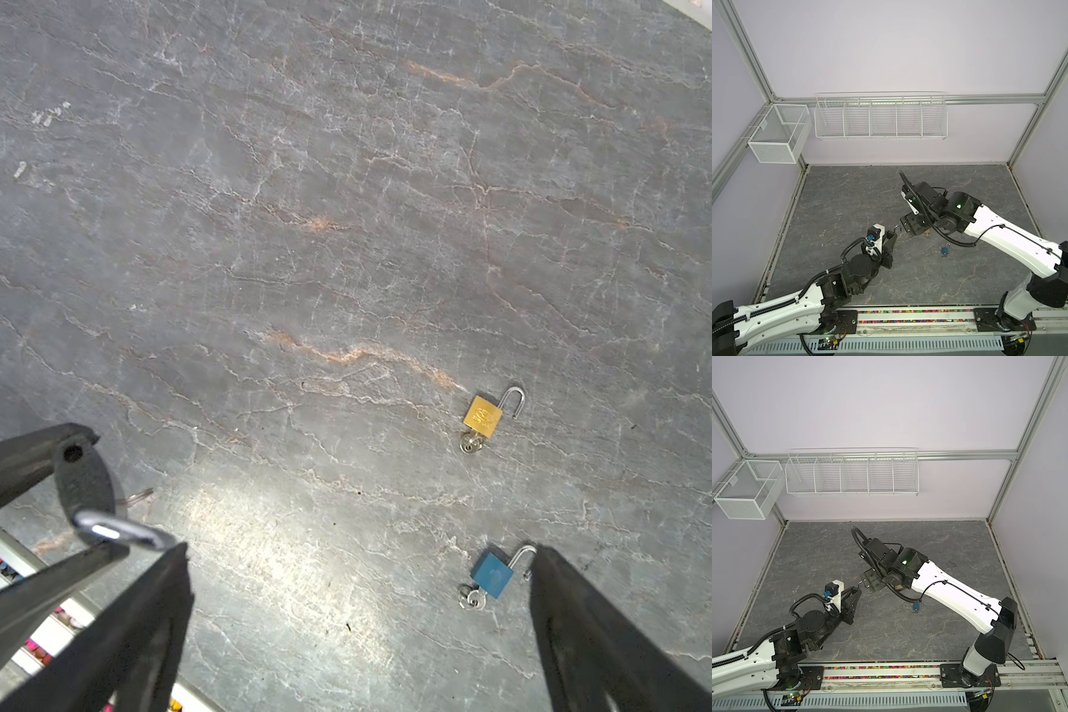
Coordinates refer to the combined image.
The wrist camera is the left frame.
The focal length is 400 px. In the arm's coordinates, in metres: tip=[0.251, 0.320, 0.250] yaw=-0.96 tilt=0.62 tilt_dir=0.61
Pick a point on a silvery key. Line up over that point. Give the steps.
Silvery key: pixel (140, 494)
Where the gripper would land: (354, 456)
Offset right in the picture ≈ -0.175 m
Offset up in the picture ≈ -0.027 m
Picture right, in the arm's axes = (cos(yaw), sin(yaw)) = (cos(-0.96), sin(-0.96)) = (0.574, -0.819)
Picture up, in the arm's axes = (-sin(yaw), cos(yaw)) = (0.819, 0.574)
Move = offset right × picture right + offset up × picture up = -0.175 × (0.574, -0.819) + (-0.027) × (0.819, 0.574) = (-0.123, 0.128) m
Target = tip + move = (0.251, 0.320) + (-0.123, 0.128) = (0.128, 0.448) m
Length of the move = √((-0.123)² + 0.128²) = 0.178 m
Lined up already (within 0.02 m)? 0.178 ≥ 0.02, so no
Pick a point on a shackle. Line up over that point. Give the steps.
Shackle: pixel (126, 530)
Where the gripper would land: (354, 456)
Offset right in the picture ≈ -0.068 m
Offset up in the picture ≈ 0.002 m
Picture right, in the arm's axes = (cos(yaw), sin(yaw)) = (cos(-0.96), sin(-0.96)) = (0.574, -0.819)
Picture up, in the arm's axes = (-sin(yaw), cos(yaw)) = (0.819, 0.574)
Move = offset right × picture right + offset up × picture up = -0.068 × (0.574, -0.819) + 0.002 × (0.819, 0.574) = (-0.037, 0.057) m
Target = tip + move = (0.251, 0.320) + (-0.037, 0.057) = (0.214, 0.377) m
Length of the move = √((-0.037)² + 0.057²) = 0.068 m
Lined up already (within 0.02 m)? 0.068 ≥ 0.02, so no
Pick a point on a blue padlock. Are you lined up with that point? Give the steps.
Blue padlock: pixel (492, 574)
Where the gripper would land: (354, 456)
Offset right in the picture ≈ 0.107 m
Offset up in the picture ≈ -0.083 m
Picture right, in the arm's axes = (cos(yaw), sin(yaw)) = (cos(-0.96), sin(-0.96)) = (0.574, -0.819)
Picture up, in the arm's axes = (-sin(yaw), cos(yaw)) = (0.819, 0.574)
Move = offset right × picture right + offset up × picture up = 0.107 × (0.574, -0.819) + (-0.083) × (0.819, 0.574) = (-0.007, -0.135) m
Target = tip + move = (0.251, 0.320) + (-0.007, -0.135) = (0.244, 0.185) m
Length of the move = √((-0.007)² + (-0.135)²) = 0.135 m
Lined up (within 0.02 m)? 0.135 ≥ 0.02, so no
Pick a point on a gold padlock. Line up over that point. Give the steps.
Gold padlock: pixel (481, 417)
Where the gripper would land: (354, 456)
Offset right in the picture ≈ 0.102 m
Offset up in the picture ≈ 0.030 m
Picture right, in the arm's axes = (cos(yaw), sin(yaw)) = (cos(-0.96), sin(-0.96)) = (0.574, -0.819)
Picture up, in the arm's axes = (-sin(yaw), cos(yaw)) = (0.819, 0.574)
Move = offset right × picture right + offset up × picture up = 0.102 × (0.574, -0.819) + 0.030 × (0.819, 0.574) = (0.083, -0.066) m
Target = tip + move = (0.251, 0.320) + (0.083, -0.066) = (0.334, 0.254) m
Length of the move = √(0.083² + (-0.066)²) = 0.106 m
Lined up already (within 0.02 m)? 0.106 ≥ 0.02, so no
